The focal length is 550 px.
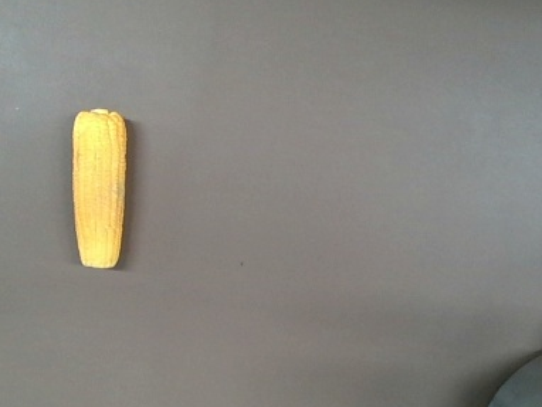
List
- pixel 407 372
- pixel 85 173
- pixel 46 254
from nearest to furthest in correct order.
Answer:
pixel 85 173 → pixel 46 254 → pixel 407 372

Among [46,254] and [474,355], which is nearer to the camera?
[46,254]

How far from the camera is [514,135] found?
0.58 meters

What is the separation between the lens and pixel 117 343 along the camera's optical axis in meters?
0.57

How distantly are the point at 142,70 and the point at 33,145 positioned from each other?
13.6cm

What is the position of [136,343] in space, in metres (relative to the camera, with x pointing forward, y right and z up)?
(0.573, -0.144, -0.151)

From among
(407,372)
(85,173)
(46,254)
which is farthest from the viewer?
(407,372)

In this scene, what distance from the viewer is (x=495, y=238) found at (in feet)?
1.95

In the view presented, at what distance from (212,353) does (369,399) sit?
17.9 centimetres

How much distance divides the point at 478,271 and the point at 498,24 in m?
0.25

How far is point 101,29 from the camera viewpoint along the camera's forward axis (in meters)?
0.55

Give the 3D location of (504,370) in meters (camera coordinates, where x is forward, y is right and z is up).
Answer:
(0.605, 0.253, -0.183)

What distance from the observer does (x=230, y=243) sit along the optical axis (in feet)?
1.88

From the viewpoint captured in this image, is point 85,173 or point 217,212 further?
point 217,212

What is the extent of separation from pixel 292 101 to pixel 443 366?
0.33m

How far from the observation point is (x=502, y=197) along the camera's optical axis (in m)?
0.59

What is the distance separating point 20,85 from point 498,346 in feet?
1.88

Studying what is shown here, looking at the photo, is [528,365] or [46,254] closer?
[46,254]

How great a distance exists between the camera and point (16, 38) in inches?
21.26

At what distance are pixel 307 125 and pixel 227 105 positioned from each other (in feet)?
0.27

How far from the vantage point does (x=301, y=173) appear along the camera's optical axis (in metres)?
0.57

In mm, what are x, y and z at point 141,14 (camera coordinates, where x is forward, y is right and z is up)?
(548, -130, 187)

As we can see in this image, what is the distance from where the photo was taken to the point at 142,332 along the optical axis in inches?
22.54
